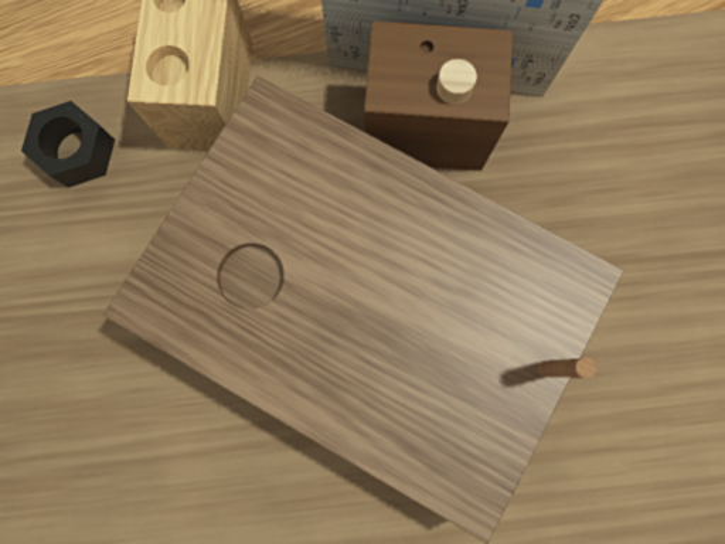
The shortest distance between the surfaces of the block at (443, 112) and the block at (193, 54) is 7.2 cm.
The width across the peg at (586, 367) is 0.7 cm.
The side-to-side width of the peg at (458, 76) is 1.6 cm.
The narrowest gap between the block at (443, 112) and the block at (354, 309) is 0.5 cm.
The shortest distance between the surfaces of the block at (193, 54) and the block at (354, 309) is 0.7 cm.
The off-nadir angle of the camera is 10 deg.
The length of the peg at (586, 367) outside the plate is 4.8 cm.
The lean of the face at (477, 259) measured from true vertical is 90 deg.
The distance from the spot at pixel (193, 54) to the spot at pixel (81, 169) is 9.4 cm.
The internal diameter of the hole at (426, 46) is 0.7 cm.
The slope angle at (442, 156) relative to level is 90 deg.
